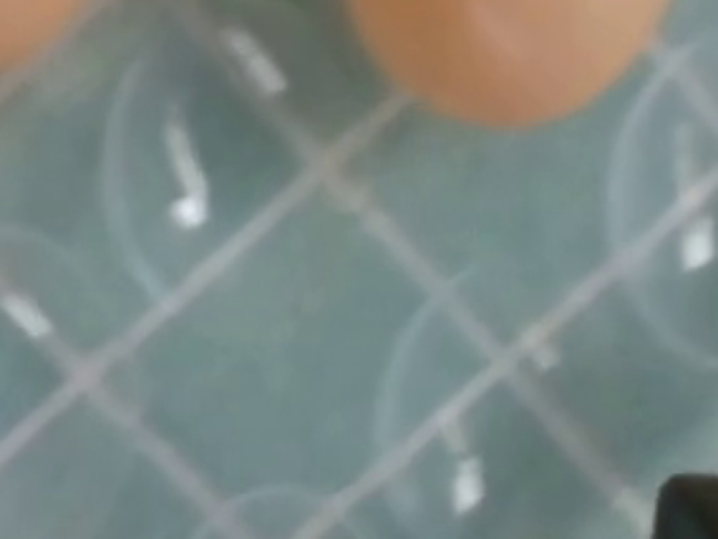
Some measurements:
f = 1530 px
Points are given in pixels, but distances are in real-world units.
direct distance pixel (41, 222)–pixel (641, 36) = 9 cm.
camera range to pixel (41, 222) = 22 cm.
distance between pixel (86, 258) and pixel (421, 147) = 5 cm.
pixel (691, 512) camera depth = 11 cm.
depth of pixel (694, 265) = 23 cm.
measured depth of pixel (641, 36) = 20 cm.
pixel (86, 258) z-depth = 22 cm.
